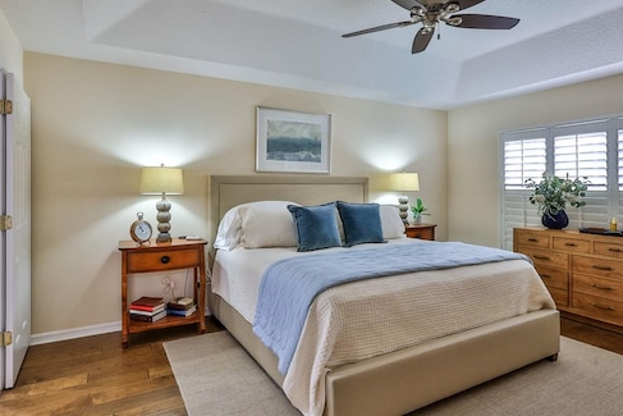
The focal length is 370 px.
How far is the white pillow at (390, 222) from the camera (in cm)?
390.1
